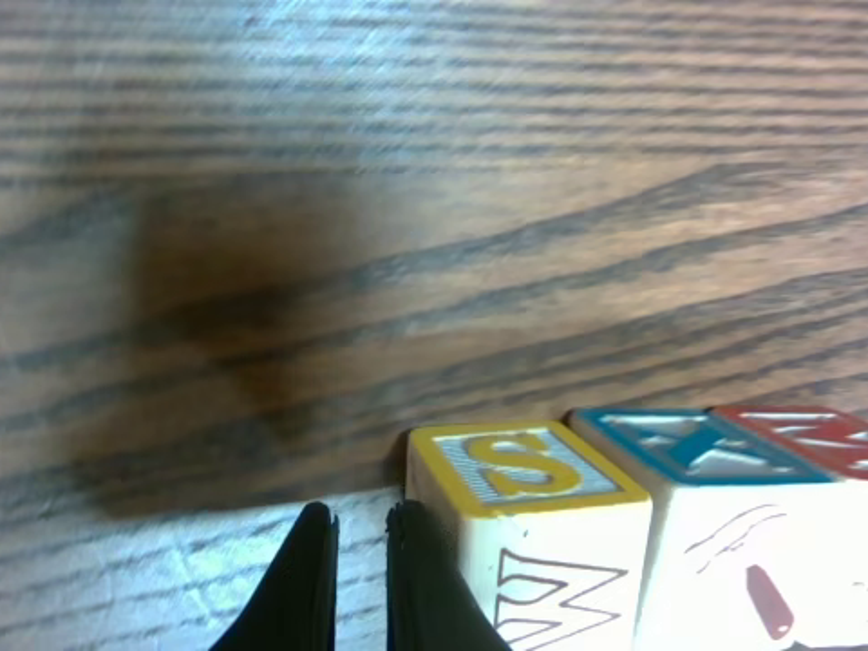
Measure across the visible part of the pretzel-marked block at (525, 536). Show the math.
Physical span ≈ 2.9 cm
Edges: (449, 536), (646, 536)
Apparent span = 646 − 449 = 197 px
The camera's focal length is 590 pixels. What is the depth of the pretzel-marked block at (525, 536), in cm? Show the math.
Distance = focal length × physical span / apparent span = 590 × 2.9 / 197 = 8.7 cm
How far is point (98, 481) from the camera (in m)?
0.10
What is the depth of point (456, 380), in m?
0.10
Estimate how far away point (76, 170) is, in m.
0.09
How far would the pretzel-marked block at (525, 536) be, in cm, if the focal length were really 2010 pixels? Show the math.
Distance = focal length × physical span / apparent span = 2010 × 2.9 / 197 = 29.6 cm
